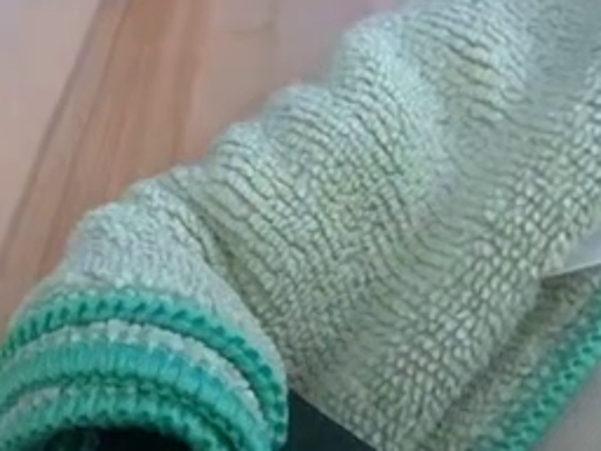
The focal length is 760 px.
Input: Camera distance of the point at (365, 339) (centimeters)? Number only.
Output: 12.5
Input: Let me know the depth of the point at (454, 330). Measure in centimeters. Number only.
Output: 12.4
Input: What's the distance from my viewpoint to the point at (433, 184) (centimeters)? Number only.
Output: 13.9
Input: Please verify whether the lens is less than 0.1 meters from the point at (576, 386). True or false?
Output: false
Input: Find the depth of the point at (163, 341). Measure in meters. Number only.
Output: 0.082
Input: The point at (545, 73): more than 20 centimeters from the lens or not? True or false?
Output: false
